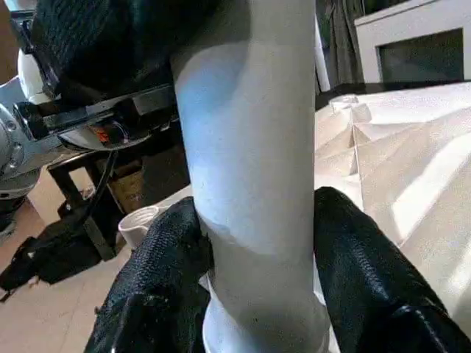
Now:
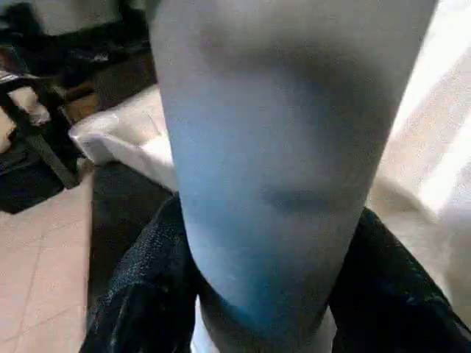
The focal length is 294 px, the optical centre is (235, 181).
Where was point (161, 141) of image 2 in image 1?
hidden
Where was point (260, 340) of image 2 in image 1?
out of view
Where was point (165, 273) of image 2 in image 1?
on the gripper
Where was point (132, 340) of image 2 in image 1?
out of view
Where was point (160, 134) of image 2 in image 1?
hidden
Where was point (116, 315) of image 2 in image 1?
on the gripper
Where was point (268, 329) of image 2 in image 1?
out of view
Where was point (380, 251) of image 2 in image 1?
on the gripper
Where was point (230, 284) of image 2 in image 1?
out of view
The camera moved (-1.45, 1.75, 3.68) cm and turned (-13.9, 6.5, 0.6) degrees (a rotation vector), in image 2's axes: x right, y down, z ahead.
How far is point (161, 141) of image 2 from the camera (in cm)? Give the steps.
Same point in image 1: hidden, so can't triangulate
Depth ≈ 25.7 cm
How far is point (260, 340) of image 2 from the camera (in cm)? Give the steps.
Same point in image 1: out of view, so can't triangulate
Depth ≈ 7.6 cm
